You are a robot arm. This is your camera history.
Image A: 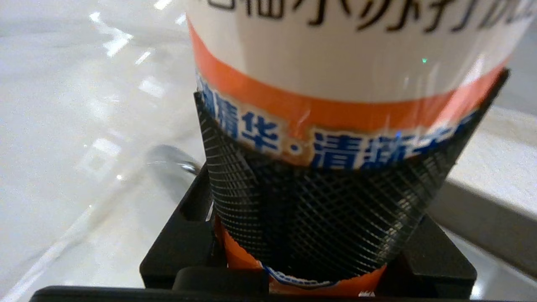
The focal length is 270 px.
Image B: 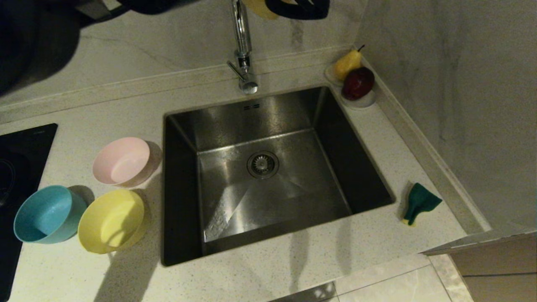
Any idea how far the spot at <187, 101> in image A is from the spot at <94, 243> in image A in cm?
24.7 centimetres

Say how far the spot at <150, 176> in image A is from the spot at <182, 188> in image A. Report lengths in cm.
5.1 centimetres

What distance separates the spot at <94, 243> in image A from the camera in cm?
38.6 centimetres

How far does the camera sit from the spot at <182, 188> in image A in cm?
44.1 centimetres

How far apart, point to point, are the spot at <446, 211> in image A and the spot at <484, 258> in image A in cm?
12.0 centimetres

